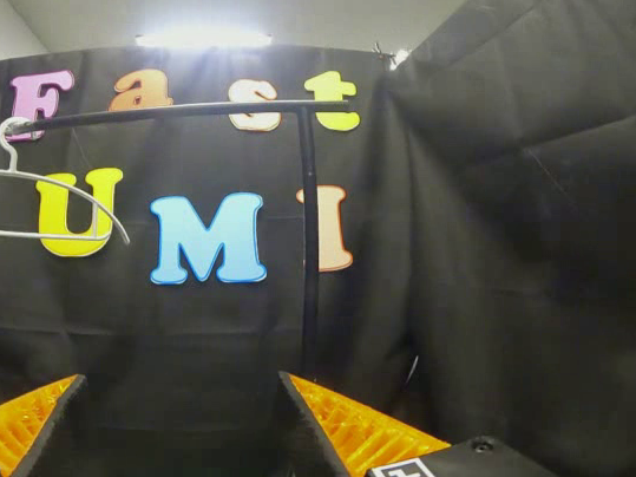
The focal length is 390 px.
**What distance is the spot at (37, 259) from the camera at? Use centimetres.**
89.5 centimetres

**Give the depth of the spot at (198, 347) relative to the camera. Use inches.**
40.9 inches

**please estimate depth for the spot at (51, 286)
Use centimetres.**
90.7 centimetres

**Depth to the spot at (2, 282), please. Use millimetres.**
838 millimetres

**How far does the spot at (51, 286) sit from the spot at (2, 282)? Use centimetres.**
16.7 centimetres

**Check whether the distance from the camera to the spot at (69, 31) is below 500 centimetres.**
yes

